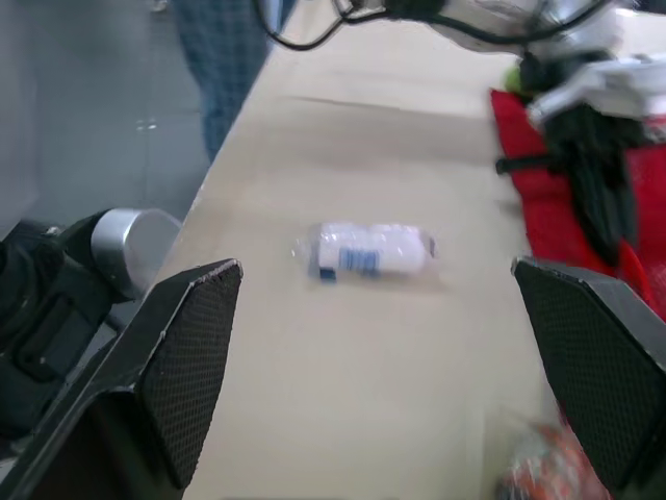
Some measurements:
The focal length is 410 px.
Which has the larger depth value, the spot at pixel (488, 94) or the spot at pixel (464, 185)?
The spot at pixel (488, 94).

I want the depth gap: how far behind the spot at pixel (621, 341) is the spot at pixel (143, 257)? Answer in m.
0.287 metres.

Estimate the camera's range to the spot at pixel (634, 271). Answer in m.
0.247 metres.

